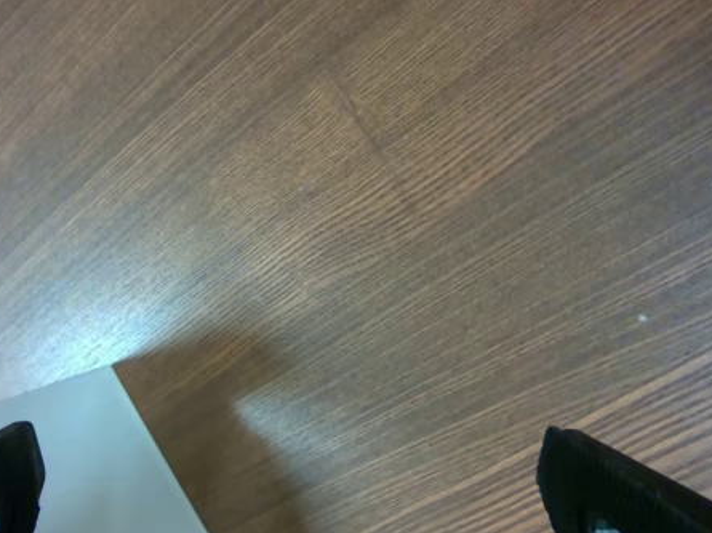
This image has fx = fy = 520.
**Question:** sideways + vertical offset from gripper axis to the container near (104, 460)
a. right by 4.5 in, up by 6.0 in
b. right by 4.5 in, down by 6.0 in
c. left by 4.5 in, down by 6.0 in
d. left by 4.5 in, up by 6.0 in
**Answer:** c

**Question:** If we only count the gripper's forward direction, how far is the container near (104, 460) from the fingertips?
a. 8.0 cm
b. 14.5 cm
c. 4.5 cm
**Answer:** b

